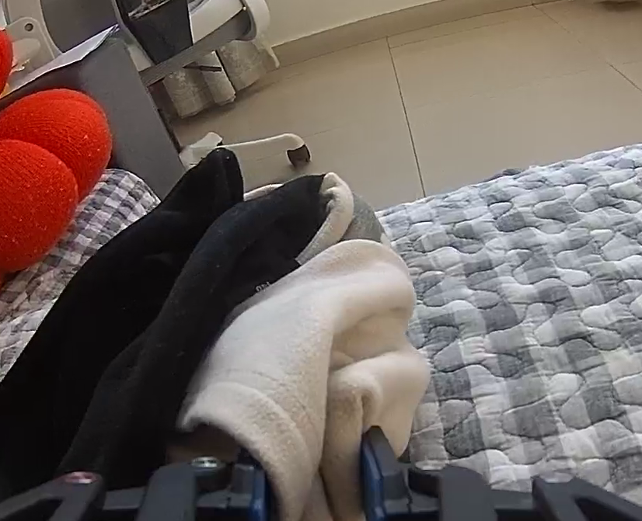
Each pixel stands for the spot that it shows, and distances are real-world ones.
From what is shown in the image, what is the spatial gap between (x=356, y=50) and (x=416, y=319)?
6.251 ft

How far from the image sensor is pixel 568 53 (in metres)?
1.508

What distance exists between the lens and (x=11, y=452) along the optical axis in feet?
0.743

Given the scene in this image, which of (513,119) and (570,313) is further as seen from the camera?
(513,119)

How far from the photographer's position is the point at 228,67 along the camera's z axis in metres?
1.932

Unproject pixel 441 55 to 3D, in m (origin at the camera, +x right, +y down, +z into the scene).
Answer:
(0.382, -0.658, 1.740)

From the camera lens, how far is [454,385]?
248mm

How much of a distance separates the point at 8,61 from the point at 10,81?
0.634 feet

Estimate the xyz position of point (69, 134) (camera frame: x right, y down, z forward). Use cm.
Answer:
(-25.8, -13.3, 54.7)

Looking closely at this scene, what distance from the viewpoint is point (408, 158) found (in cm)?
128.8

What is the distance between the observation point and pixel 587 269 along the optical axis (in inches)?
10.89

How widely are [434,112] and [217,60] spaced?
824mm

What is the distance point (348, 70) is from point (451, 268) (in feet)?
5.507

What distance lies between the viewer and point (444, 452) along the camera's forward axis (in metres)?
0.222

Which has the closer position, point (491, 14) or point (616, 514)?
point (616, 514)

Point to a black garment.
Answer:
(154, 312)

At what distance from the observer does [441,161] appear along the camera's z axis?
1.237 m

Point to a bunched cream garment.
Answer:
(333, 328)

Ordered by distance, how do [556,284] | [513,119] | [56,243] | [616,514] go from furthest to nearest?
1. [513,119]
2. [56,243]
3. [556,284]
4. [616,514]
